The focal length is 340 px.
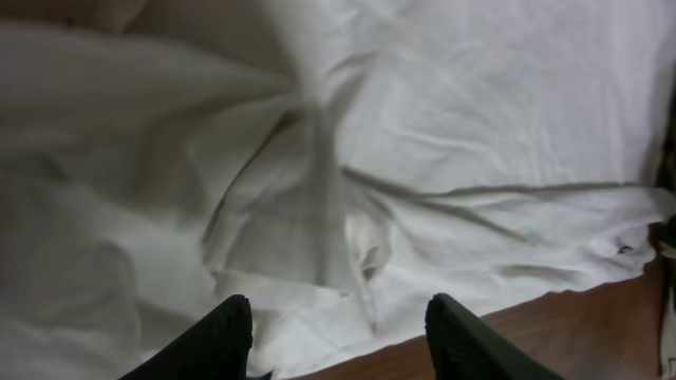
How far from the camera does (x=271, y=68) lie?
0.150m

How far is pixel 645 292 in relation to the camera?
49.6 centimetres

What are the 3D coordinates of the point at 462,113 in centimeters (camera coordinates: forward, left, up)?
(22.1, -7.8, 5.0)

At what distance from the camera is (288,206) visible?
162 millimetres

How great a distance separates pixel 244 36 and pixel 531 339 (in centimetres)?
35.4

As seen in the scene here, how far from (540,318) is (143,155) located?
35.9cm

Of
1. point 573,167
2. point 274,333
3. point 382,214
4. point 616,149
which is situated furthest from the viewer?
point 616,149

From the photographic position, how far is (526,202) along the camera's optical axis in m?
0.281

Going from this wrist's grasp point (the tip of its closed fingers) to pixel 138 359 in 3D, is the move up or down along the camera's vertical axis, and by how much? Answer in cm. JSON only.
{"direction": "down", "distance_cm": 3.5}

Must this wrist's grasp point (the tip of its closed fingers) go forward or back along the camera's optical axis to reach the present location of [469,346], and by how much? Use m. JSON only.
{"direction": "back", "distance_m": 0.028}

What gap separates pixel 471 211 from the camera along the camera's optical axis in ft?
0.796

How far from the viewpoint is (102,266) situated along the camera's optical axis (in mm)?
126

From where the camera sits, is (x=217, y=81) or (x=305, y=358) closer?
(x=217, y=81)

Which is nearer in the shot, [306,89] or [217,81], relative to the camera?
[217,81]

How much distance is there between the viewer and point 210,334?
69 mm

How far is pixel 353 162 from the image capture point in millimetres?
181

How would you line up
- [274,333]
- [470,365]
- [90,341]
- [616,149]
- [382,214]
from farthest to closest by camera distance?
[616,149], [382,214], [274,333], [90,341], [470,365]

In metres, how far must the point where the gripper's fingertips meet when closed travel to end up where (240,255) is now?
0.071

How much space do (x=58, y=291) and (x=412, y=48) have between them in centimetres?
19.4

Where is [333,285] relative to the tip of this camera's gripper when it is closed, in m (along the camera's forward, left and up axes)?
(0.081, 0.003, -0.015)

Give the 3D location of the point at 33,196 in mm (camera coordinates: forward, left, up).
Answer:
(113, 102, -2)

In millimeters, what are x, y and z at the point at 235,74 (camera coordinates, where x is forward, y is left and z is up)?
(142, 44, 48)

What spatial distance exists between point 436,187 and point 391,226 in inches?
1.66

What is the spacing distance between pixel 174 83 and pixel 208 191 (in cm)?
4.4

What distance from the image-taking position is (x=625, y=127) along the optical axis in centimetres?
36.9

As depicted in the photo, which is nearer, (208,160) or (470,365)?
(470,365)
